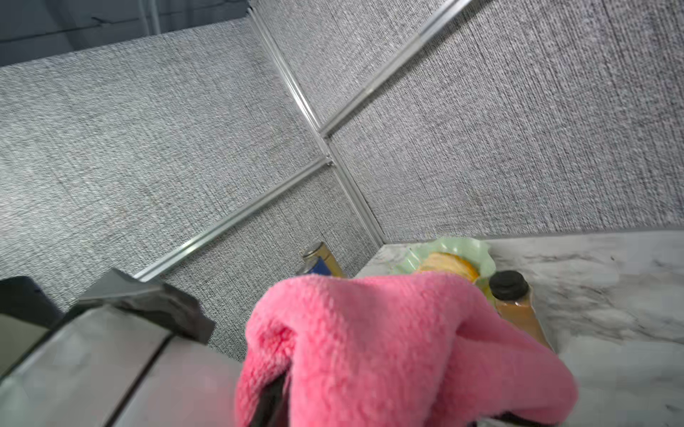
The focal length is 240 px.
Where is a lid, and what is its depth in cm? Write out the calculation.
Position in the image: (509, 286)
Opposite edges: (509, 270), (509, 300)
Apparent size = 300 - 270 = 30 px
True size ≈ 3.8 cm
Depth = focal length * true size / apparent size = 240 * 3.8 / 30 = 30.4 cm
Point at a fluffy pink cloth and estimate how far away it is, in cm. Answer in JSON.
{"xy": [397, 350], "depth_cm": 6.0}
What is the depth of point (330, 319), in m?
0.062
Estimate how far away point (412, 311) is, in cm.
6.7
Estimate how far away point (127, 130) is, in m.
0.620
